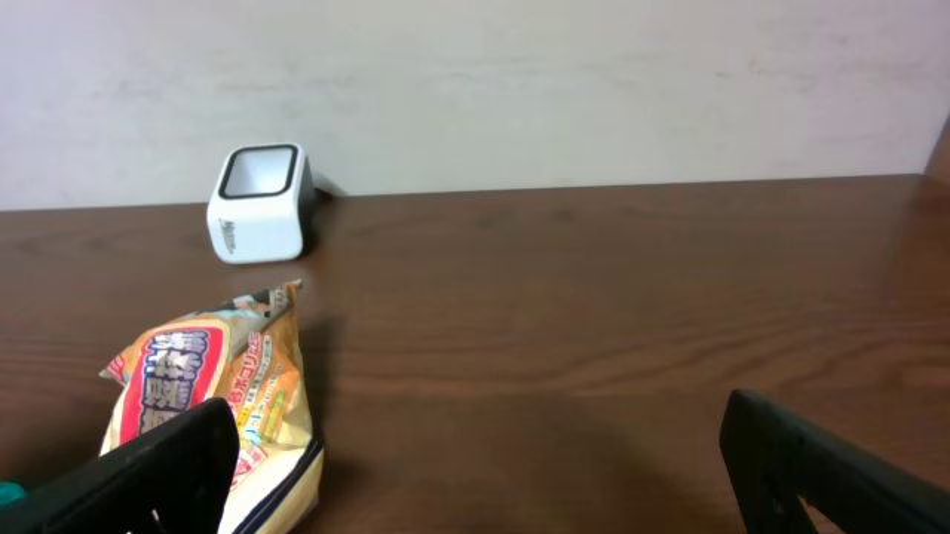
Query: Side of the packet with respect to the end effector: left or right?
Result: left
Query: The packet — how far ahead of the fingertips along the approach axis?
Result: Approx. 0.133 m.
